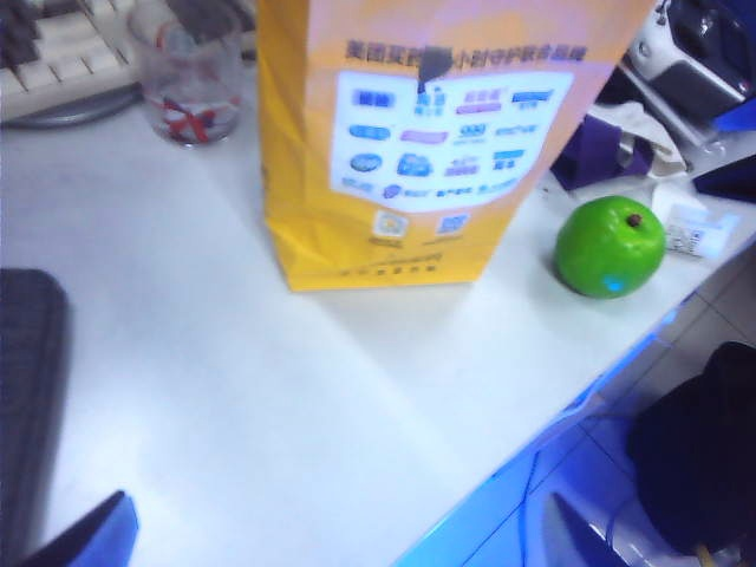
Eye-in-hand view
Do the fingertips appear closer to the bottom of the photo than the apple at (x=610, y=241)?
yes
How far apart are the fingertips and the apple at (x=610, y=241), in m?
0.359 m
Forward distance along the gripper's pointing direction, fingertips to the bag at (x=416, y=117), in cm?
19.6 cm
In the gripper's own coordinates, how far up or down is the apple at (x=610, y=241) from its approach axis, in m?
down by 0.087 m
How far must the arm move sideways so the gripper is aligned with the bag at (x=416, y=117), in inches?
right by 0.8 in
